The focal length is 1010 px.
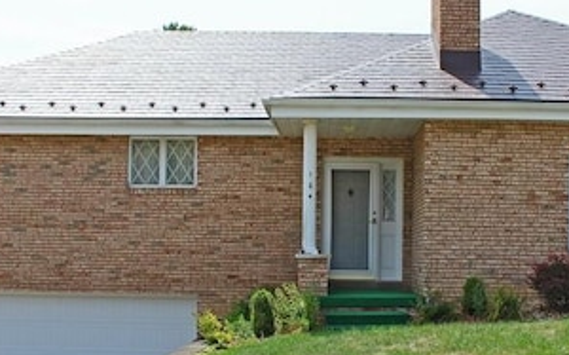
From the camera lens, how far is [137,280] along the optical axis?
17.3 meters

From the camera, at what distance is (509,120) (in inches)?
593

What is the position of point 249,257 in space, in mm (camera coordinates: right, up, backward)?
(-596, -1360, -17236)

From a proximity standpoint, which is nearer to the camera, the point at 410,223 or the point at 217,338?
the point at 217,338

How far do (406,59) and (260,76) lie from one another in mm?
3504

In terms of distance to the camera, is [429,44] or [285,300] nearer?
[285,300]

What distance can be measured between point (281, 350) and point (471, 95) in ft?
17.2

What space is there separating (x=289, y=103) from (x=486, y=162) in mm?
3111

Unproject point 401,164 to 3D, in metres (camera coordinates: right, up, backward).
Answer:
(2.07, 0.23, -17.86)

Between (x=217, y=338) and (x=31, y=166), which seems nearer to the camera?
(x=217, y=338)

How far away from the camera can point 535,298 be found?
14887 millimetres

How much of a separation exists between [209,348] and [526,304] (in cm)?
482

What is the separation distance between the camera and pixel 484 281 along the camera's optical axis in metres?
15.0

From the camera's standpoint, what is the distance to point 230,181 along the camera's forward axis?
17362 millimetres

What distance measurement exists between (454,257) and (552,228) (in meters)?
1.59

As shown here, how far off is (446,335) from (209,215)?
21.5 feet

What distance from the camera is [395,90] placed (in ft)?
50.0

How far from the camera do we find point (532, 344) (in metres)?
10.7

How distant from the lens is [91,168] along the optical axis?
689 inches

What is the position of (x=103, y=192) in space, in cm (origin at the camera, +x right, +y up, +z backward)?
(-308, -27, -1744)

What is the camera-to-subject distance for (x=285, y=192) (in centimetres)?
1733
